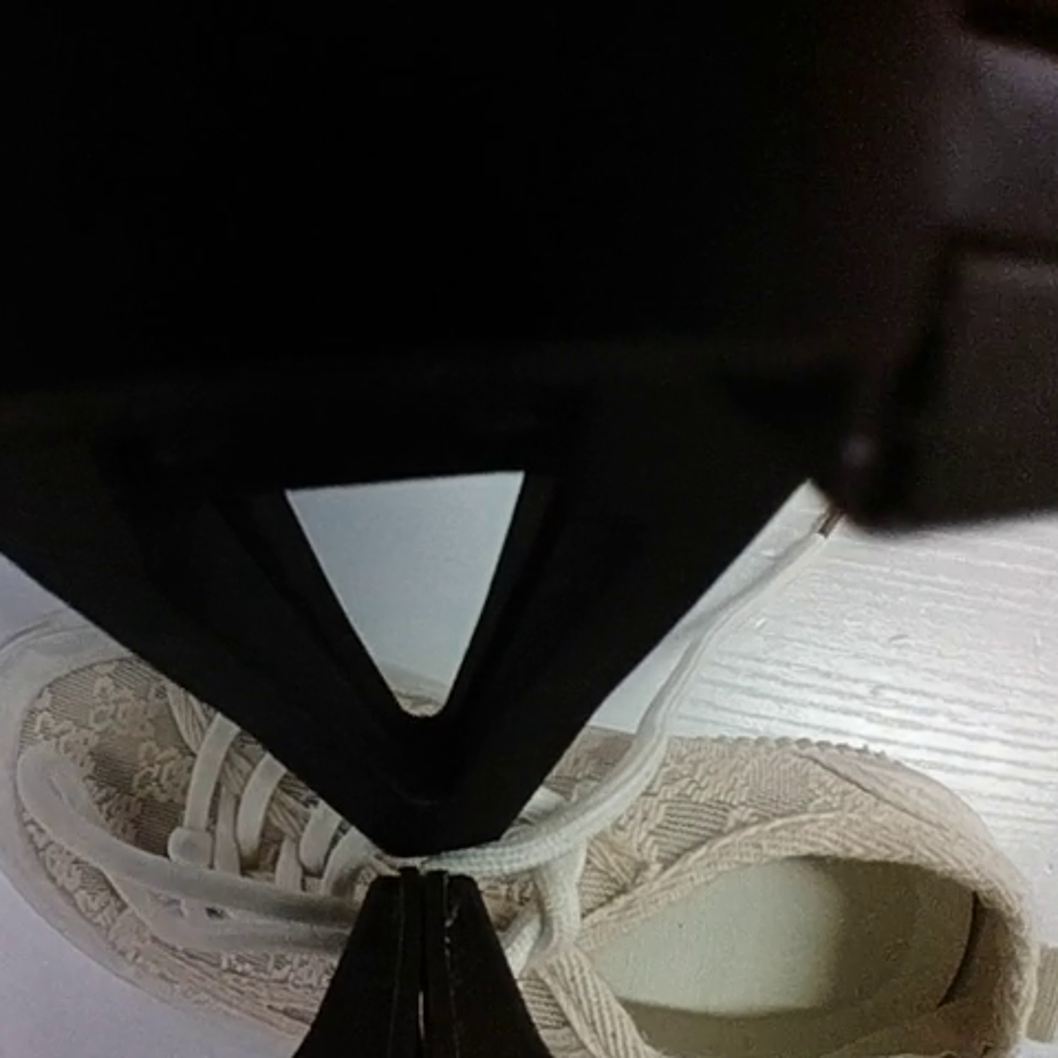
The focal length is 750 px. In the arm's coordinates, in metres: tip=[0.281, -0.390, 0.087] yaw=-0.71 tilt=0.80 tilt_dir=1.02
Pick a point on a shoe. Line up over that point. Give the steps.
Shoe: at (838, 953)
Spot straight below the gripper: (492, 840)
Error right in the picture ~ 0.073 m
Error up in the picture ~ -0.025 m
Picture right, in the arm's axes = (cos(yaw), sin(yaw)) = (cos(-0.71), sin(-0.71)) = (0.758, -0.652)
Picture up, in the arm's axes = (-sin(yaw), cos(yaw)) = (0.652, 0.758)
Move = error right * picture right + error up * picture up = 0.073 * (0.758, -0.652) + (-0.025) * (0.652, 0.758) = (0.039, -0.067) m
Goal = tip + move = (0.281, -0.390) + (0.039, -0.067) = (0.320, -0.457) m
Length of the move = sqrt(0.039**2 + (-0.067)**2) = 0.078 m
Lined up to begin with (within 0.02 m)? 0.078 >= 0.02, so no
